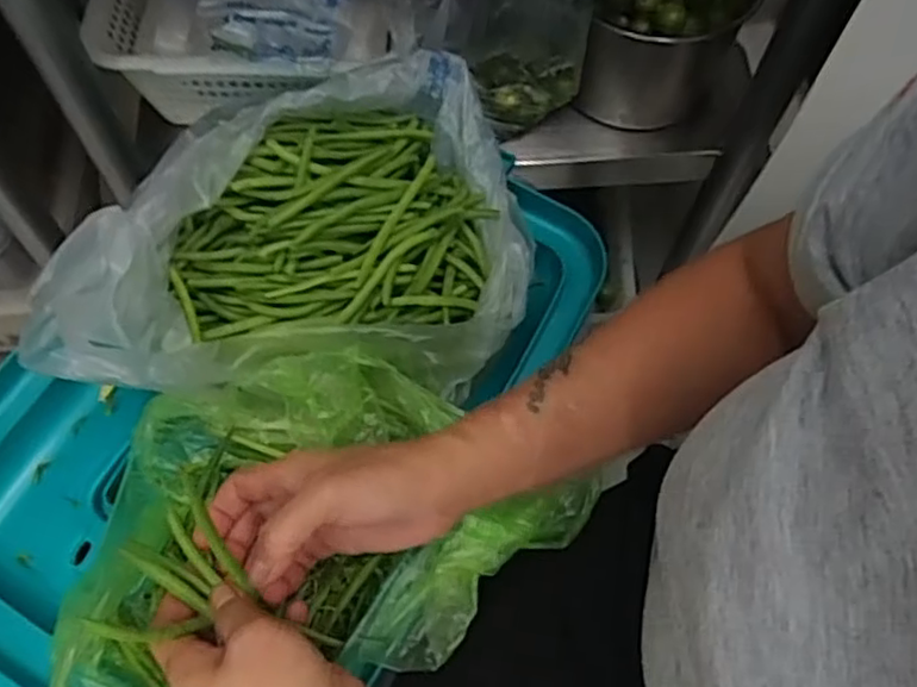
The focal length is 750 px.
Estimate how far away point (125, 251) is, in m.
0.43
